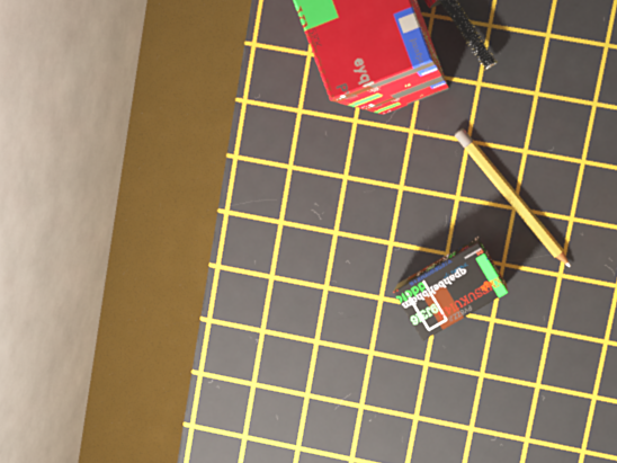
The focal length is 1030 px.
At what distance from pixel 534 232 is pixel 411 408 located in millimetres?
168

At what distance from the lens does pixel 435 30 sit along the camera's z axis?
0.78 metres

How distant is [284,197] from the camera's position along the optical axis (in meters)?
0.81

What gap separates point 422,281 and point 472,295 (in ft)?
0.12

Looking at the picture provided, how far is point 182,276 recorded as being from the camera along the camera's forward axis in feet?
4.77

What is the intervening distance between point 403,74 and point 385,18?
0.03 meters

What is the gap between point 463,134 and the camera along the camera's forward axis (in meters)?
0.77

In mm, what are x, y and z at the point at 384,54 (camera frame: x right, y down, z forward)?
(37, -86, 504)

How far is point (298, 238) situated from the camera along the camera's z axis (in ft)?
2.65

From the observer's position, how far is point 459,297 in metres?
0.75

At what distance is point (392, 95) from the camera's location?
0.63 meters

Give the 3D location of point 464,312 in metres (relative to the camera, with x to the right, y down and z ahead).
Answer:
(0.114, 0.059, 0.749)

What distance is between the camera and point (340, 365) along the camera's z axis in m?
0.81
